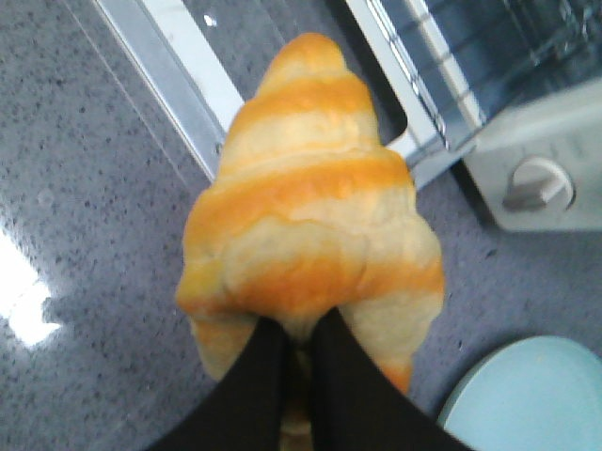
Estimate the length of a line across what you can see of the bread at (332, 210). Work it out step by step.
Real size ≈ 5.8 cm
Edge pixels: (197, 202), (419, 216)
Apparent size = √((419 - 197)² + (216 - 202)²) = 222 px
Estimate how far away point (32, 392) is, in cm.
23.5
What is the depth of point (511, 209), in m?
0.283
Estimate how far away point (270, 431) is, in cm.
6.5
